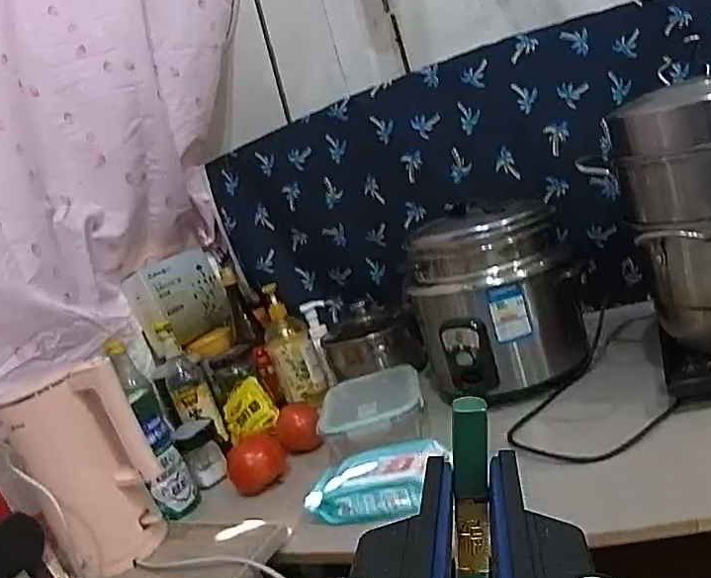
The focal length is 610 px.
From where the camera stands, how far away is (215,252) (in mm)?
1334

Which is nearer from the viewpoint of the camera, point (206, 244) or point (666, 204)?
point (666, 204)

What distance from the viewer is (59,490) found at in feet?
2.068

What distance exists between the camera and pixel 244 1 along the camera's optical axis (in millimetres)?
1268

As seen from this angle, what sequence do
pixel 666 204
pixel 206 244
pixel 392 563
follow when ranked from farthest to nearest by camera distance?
1. pixel 206 244
2. pixel 666 204
3. pixel 392 563

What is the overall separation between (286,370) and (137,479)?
43.3cm

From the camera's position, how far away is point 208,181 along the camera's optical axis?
1.297 metres

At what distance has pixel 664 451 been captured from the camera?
576 mm

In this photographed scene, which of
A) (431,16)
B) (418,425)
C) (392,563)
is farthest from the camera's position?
(431,16)

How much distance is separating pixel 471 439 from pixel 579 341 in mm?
803

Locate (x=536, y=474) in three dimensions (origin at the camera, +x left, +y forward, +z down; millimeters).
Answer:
(-196, 635, 205)

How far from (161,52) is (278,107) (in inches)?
11.56

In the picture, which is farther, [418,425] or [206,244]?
[206,244]

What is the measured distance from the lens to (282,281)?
1.303 m

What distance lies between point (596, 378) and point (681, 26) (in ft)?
1.956

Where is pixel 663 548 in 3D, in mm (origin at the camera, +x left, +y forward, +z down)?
(-282, 487, 246)

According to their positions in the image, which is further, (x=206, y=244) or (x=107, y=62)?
(x=206, y=244)

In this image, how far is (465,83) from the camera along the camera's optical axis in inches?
39.97

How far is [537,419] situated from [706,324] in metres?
0.253

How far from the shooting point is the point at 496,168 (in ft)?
3.403

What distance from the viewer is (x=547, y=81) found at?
37.60 inches

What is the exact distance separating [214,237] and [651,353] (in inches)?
36.27

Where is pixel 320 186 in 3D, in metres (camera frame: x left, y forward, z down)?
(0.071, 1.199, -0.200)
